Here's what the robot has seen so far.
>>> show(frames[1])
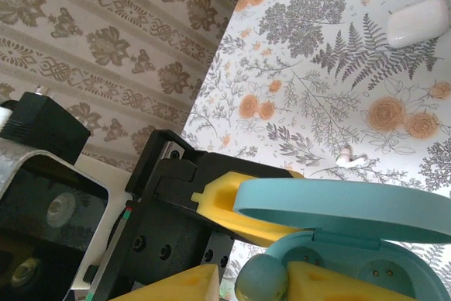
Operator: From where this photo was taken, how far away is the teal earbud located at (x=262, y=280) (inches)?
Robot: 3.3
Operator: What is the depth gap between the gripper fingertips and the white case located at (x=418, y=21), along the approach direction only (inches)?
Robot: 11.1
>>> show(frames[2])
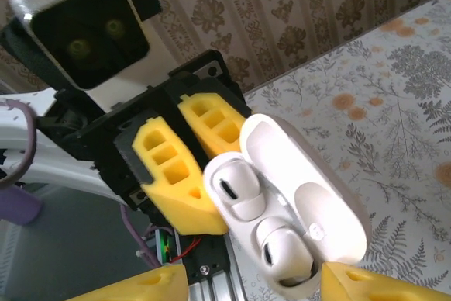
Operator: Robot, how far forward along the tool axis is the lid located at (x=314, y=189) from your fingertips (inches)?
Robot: 0.6
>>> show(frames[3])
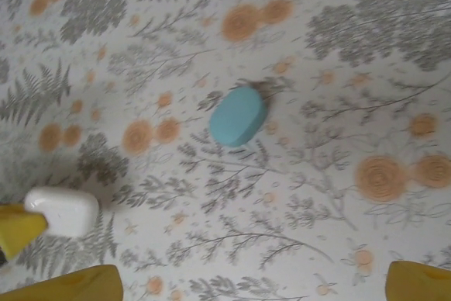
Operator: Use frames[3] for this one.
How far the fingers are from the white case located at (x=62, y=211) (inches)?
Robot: 9.9
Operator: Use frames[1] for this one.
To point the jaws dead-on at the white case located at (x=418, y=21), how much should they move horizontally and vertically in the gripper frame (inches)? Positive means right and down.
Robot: [7.1, -2.9]
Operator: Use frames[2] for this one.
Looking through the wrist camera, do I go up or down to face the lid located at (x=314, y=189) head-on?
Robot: up
